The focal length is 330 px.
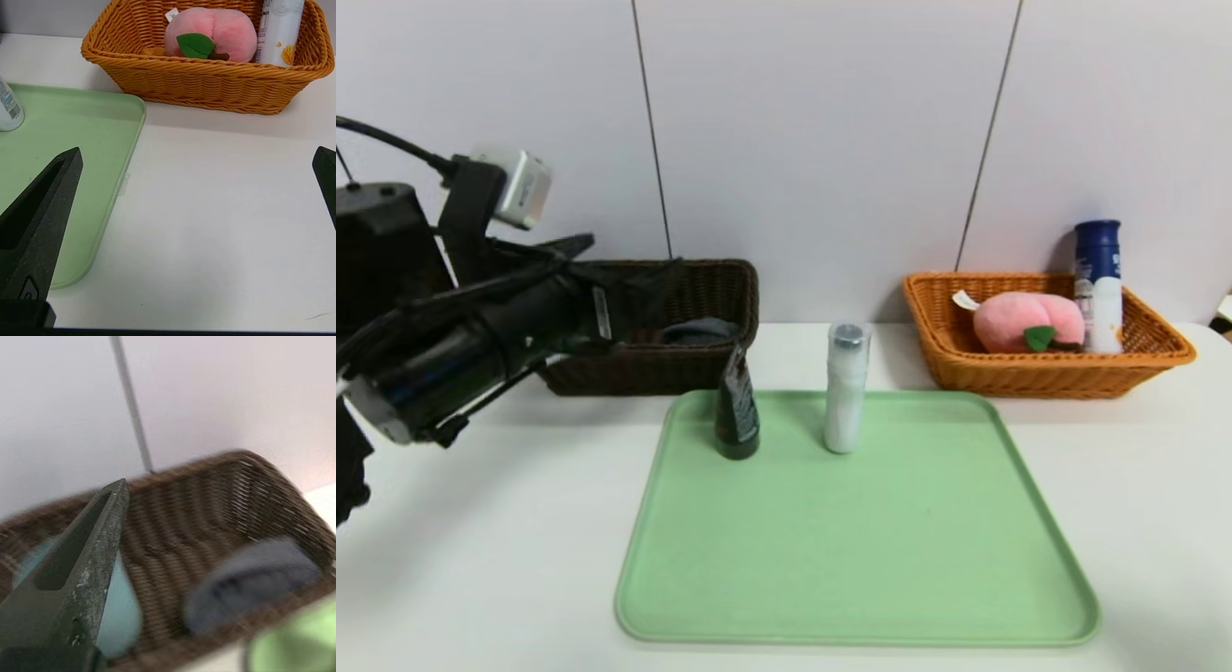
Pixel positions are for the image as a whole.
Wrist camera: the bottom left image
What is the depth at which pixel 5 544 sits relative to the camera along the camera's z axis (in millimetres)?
337

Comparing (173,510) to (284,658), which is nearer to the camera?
(284,658)

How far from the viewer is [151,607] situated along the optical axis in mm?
343

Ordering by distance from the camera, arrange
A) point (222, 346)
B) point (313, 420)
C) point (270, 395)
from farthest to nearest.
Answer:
point (313, 420) → point (270, 395) → point (222, 346)

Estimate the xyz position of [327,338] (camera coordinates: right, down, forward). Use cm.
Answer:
(16.5, -17.2, 31.0)

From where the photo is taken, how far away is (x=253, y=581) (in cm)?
26.1

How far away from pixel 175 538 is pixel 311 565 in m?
0.180

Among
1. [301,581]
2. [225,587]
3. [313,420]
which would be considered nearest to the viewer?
[301,581]

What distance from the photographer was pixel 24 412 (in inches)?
11.45

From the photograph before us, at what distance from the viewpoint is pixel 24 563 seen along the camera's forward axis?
0.352 m

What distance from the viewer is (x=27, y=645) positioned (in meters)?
0.066

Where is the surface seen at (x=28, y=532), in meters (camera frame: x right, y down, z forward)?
(-0.135, 0.028, 0.344)

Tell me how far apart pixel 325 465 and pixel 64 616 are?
1.428 ft

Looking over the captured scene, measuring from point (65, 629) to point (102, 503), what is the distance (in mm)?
45

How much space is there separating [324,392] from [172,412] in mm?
184

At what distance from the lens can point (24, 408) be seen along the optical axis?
0.289 meters

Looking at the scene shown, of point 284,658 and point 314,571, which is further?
point 284,658

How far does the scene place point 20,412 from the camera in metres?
0.290

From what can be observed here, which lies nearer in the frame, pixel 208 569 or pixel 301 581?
pixel 301 581

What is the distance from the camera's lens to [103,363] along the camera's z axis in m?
0.280

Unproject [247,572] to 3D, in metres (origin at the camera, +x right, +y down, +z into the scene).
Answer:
(0.066, 0.056, 0.261)

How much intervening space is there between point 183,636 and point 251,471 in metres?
0.183

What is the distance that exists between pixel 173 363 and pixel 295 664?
0.963 feet
